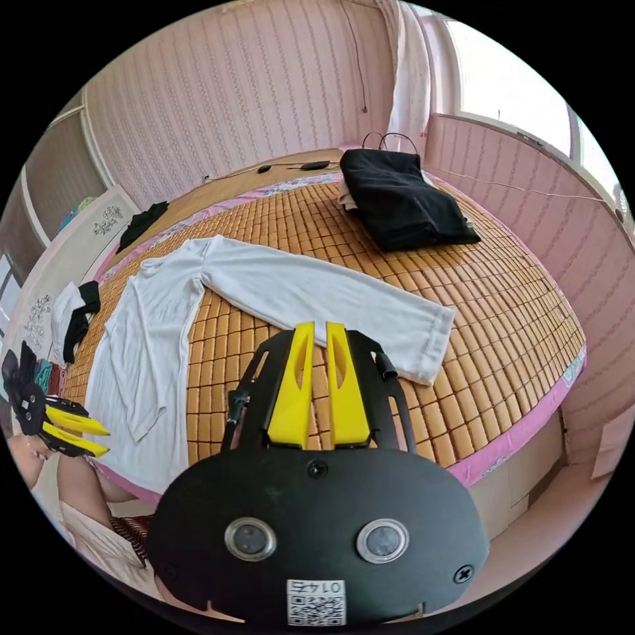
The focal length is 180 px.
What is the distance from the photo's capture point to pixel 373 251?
1.159ft

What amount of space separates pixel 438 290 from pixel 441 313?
54 millimetres

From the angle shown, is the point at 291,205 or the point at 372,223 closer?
the point at 372,223

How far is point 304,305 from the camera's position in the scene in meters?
0.297

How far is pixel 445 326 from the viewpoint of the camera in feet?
0.787

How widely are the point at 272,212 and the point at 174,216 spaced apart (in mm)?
844

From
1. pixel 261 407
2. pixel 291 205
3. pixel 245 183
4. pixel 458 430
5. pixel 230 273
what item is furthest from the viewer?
pixel 245 183

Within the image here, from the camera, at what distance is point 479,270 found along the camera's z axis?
0.291m

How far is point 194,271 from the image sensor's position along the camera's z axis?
0.405 m

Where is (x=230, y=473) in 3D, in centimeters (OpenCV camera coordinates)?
(-2.6, 4.4, 4.0)

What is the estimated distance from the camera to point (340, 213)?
45.1 cm

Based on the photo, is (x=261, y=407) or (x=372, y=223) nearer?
(x=261, y=407)

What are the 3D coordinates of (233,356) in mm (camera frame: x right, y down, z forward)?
(-138, 53, 276)

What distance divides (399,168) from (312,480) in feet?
1.954

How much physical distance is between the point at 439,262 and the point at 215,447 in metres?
0.502

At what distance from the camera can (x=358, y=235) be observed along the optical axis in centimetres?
38.9

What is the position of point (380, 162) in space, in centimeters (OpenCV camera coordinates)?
(16.3, -42.1, 35.9)

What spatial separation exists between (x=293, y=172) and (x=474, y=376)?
43.84 inches

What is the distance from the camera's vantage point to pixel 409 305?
0.885ft

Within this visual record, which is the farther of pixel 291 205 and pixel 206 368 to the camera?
pixel 291 205

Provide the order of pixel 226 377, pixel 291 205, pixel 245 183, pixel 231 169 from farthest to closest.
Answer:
pixel 231 169 > pixel 245 183 > pixel 291 205 > pixel 226 377

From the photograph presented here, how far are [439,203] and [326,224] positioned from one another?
0.273m

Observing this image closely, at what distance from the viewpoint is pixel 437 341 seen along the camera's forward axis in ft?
0.759
